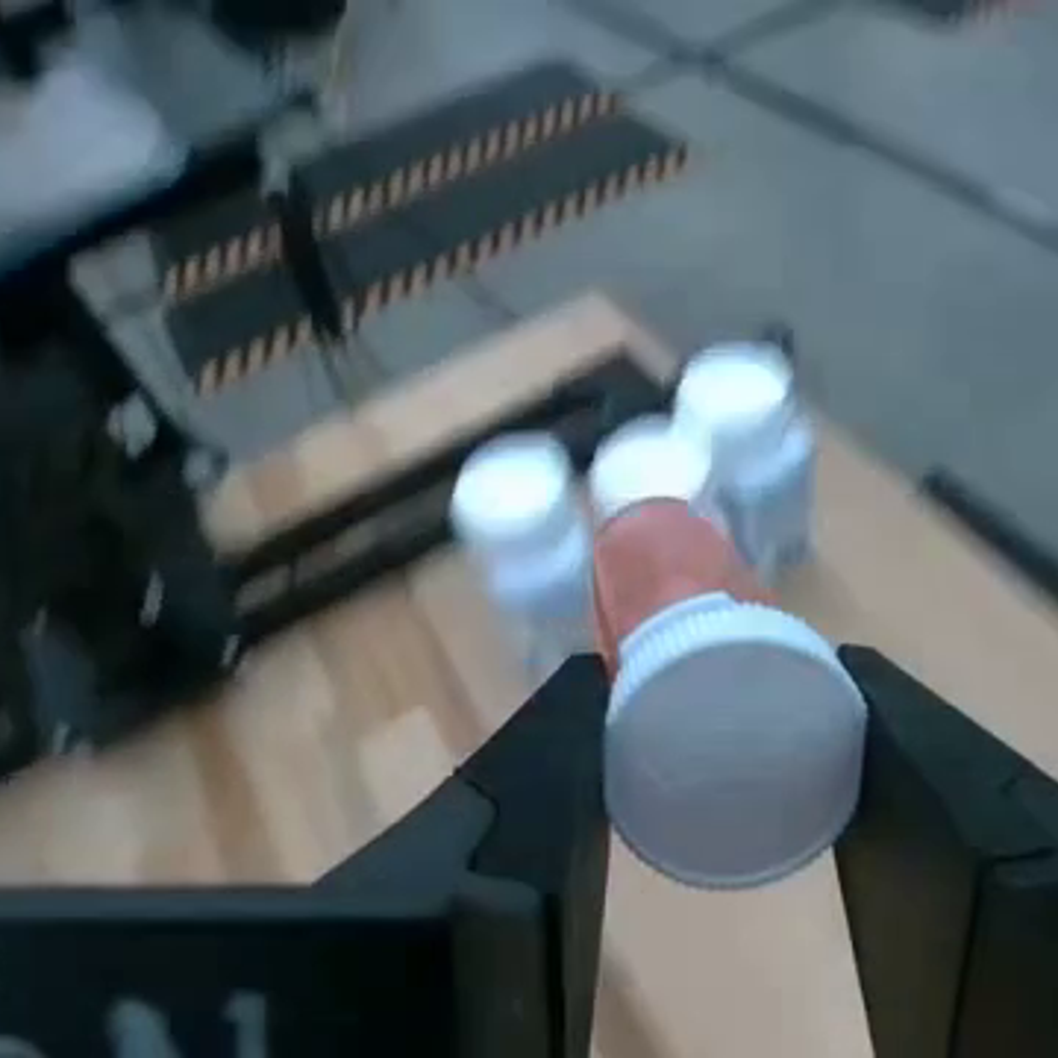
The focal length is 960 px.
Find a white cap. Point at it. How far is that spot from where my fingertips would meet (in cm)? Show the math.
Where the fingertips would meet: at (699, 698), depth: about 10.9 cm
White cap: at (742, 709), depth: about 8.7 cm
Ahead = object depth - fingertip depth = 8.7 - 10.9 = -2.2 cm
Right of the fingertips: about 0.2 cm
Down from the fingertips: about -0.3 cm
Distance = sqrt(ahead^2 + right^2 + down^2) = sqrt((-2.2)^2 + 0.2^2 + (-0.3)^2) = 2.2 cm
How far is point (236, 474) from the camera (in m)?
0.72
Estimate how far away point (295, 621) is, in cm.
61.8
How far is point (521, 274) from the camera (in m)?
2.21
